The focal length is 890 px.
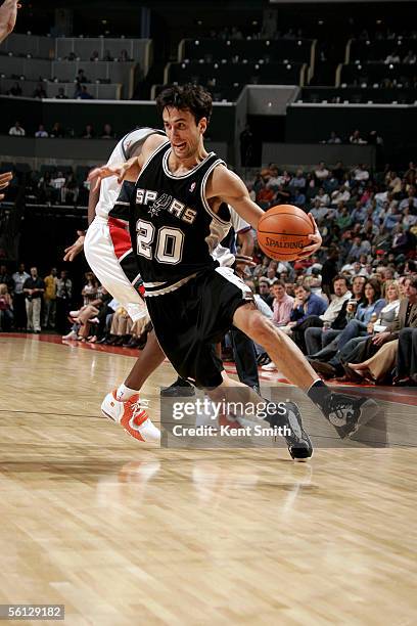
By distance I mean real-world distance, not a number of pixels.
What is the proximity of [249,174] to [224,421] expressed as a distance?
19278 millimetres

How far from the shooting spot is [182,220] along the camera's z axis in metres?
4.29

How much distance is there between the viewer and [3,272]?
2000cm

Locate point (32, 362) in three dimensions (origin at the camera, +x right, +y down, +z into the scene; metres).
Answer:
(-2.06, 0.58, 10.42)

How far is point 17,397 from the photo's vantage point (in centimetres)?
691

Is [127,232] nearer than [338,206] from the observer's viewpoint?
Yes

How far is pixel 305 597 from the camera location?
2.34 m

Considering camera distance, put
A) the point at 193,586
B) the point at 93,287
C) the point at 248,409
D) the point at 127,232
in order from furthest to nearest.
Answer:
the point at 93,287, the point at 127,232, the point at 248,409, the point at 193,586

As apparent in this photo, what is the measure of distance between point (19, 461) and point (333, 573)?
209 cm

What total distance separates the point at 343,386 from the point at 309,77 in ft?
62.1

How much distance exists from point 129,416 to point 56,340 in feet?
36.7

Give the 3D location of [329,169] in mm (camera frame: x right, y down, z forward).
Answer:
(3044, -3609, 22438)

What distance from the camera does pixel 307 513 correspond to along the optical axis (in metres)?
3.35

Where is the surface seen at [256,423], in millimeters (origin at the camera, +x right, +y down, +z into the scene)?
(294, 686, 5520)

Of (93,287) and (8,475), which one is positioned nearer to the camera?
(8,475)

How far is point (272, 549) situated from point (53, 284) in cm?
1777

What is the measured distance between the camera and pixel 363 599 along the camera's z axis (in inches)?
91.9

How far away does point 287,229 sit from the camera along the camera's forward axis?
160 inches

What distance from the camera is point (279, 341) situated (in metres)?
4.08

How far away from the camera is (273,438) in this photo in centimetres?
519

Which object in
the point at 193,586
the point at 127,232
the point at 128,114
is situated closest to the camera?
the point at 193,586

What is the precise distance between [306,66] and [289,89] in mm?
1214

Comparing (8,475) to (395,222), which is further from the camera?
(395,222)
